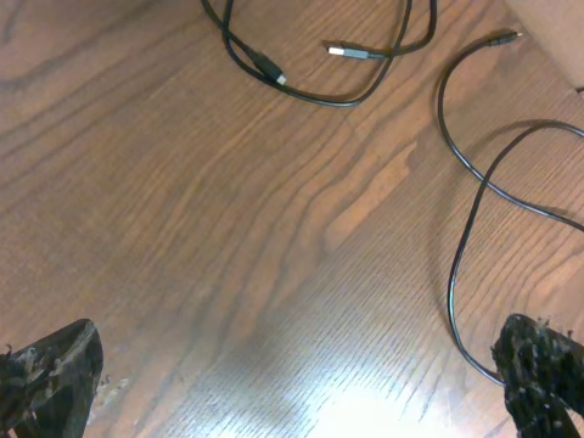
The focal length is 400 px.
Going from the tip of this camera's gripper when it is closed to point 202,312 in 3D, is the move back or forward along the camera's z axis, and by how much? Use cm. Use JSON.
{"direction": "forward", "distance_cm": 22.1}

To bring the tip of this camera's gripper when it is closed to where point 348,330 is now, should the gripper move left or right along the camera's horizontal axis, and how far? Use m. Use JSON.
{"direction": "right", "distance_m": 0.048}

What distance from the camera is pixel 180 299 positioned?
313mm

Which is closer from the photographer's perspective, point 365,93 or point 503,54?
point 365,93

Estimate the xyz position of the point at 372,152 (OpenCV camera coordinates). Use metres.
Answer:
(0.069, -0.057, 0.338)

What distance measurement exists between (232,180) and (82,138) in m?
0.12

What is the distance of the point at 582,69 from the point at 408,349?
29.6 centimetres

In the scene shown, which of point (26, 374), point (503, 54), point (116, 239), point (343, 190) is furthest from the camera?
point (503, 54)

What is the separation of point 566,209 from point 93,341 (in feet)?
1.35

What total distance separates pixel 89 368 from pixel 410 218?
29.5cm

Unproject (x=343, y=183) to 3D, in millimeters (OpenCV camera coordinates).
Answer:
(44, -30, 334)

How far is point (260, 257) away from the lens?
0.32m

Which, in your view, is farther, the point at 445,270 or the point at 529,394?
the point at 445,270

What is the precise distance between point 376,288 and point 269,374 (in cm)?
11.4

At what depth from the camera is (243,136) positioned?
32.1cm

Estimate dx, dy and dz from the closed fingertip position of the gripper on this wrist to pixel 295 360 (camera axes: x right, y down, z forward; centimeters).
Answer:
(0.3, 8.3, 23.3)

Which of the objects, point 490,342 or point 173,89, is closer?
point 173,89

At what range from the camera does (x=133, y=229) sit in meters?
0.31

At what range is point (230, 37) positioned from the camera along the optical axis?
31.7 centimetres

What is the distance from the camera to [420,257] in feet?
1.13

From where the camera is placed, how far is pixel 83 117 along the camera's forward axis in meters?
0.30

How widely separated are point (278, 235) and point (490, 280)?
0.20 m

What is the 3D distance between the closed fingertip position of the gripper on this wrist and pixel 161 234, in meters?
0.24

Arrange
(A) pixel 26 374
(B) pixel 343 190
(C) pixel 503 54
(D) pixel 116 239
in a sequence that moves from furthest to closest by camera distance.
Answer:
(C) pixel 503 54
(B) pixel 343 190
(D) pixel 116 239
(A) pixel 26 374

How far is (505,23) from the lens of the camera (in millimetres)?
357

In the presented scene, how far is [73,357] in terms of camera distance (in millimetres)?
84

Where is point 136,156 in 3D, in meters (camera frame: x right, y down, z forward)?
(-0.122, -0.049, 0.309)
